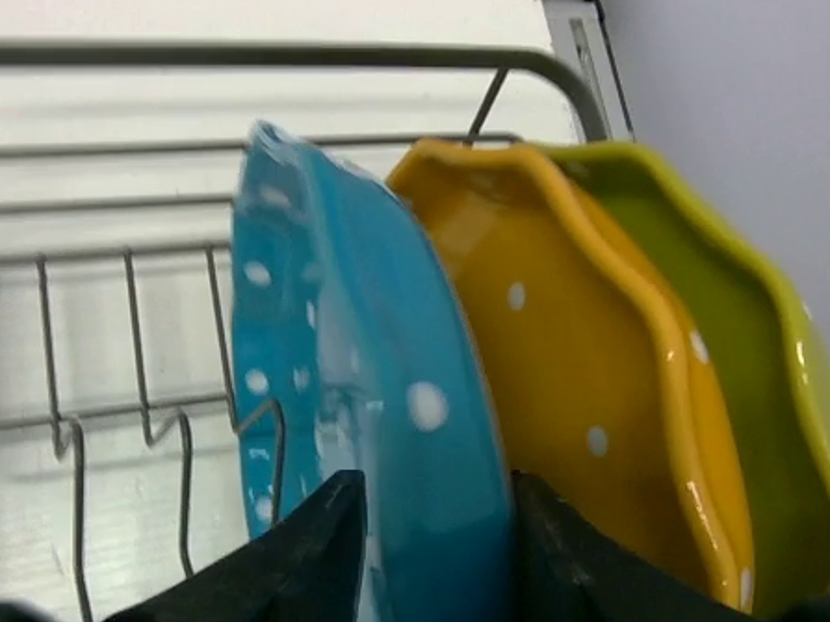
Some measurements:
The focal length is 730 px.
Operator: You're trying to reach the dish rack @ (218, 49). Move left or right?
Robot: Going by the photo, left.
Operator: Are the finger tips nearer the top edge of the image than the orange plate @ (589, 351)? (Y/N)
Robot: N.
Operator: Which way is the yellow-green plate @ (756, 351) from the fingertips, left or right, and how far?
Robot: 6.4 cm right or so.
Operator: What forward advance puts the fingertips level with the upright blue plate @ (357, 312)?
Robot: 0.6 cm ahead.
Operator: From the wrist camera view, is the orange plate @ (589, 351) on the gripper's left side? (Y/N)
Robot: N
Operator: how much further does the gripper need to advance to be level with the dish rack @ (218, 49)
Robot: 12.4 cm forward.
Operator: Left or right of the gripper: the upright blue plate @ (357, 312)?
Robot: Left, I think.
